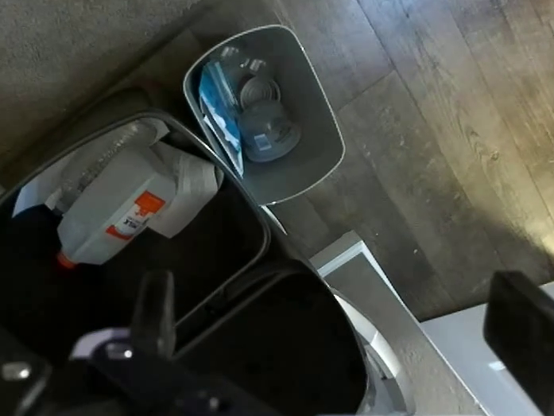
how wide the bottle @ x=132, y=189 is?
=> Approximately 11.9cm.
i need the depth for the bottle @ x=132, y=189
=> Approximately 98.5cm.
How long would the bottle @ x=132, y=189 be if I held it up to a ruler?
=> Approximately 25.9cm.
